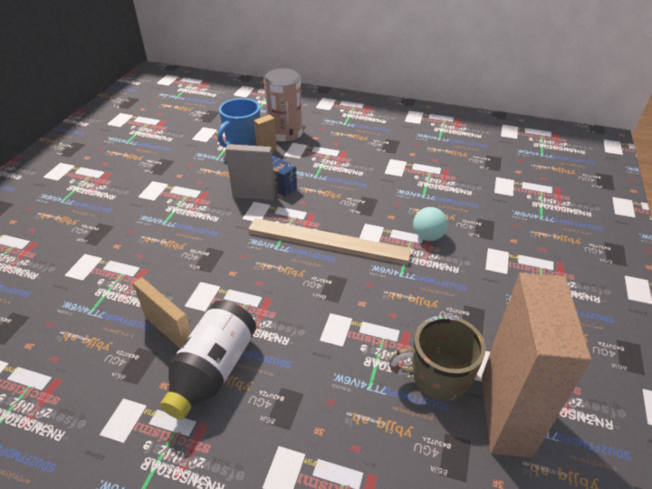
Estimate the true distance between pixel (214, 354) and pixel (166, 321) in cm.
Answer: 9.2
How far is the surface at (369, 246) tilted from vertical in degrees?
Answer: 90
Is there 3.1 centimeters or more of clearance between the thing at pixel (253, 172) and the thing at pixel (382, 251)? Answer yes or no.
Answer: Yes.
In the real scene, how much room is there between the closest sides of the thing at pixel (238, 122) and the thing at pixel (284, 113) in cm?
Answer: 1.3
